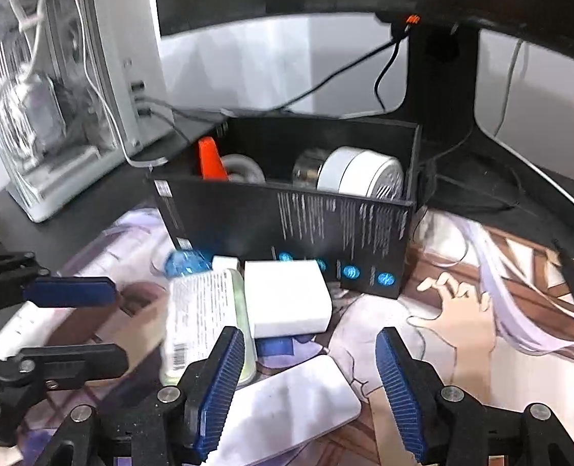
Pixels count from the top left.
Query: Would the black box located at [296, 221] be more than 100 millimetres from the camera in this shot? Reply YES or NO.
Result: YES
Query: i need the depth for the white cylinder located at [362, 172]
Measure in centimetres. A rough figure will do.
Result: 20 centimetres
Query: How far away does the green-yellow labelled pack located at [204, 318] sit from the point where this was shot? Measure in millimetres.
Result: 171 millimetres
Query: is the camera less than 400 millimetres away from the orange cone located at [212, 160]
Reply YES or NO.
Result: YES
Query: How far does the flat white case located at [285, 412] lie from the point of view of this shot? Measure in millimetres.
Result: 135 millimetres
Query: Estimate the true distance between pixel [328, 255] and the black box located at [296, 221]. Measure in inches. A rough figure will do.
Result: 1 inch
